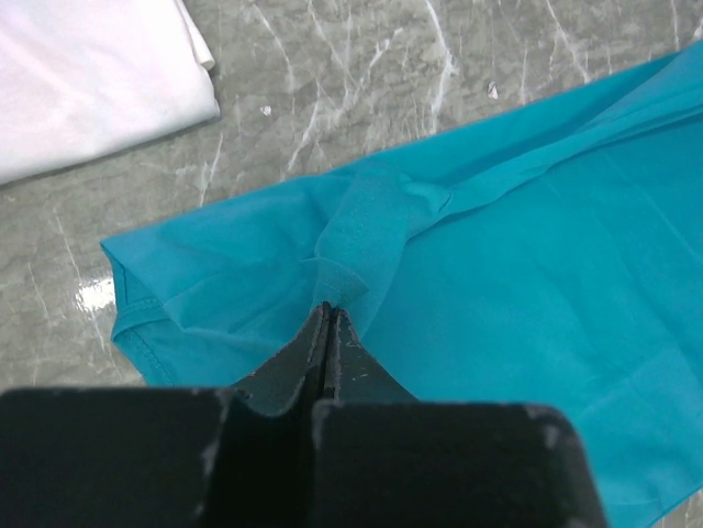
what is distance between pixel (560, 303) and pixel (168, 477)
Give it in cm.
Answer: 35.1 centimetres
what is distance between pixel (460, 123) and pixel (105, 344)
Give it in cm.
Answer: 28.6 centimetres
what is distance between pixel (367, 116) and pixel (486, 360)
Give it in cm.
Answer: 19.6 centimetres
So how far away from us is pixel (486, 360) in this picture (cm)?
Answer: 31.4 centimetres
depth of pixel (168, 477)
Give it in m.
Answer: 0.030 metres
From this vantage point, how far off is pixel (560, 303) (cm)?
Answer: 33.3 centimetres
